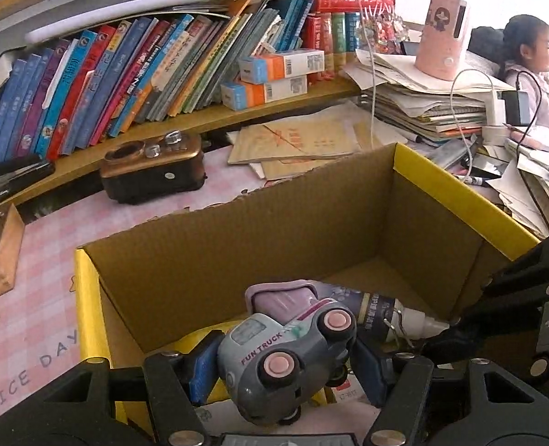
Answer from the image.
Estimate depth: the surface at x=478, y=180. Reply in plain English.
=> The surface at x=478, y=180 appears at a camera distance of 40.3 centimetres.
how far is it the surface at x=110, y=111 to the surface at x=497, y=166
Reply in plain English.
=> The vector from the surface at x=110, y=111 to the surface at x=497, y=166 has a length of 60.0 centimetres.
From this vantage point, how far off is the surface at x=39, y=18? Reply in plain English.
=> The depth of the surface at x=39, y=18 is 40.6 centimetres.
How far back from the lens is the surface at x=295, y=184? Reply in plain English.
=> From the lens, the surface at x=295, y=184 is about 22.3 centimetres away.
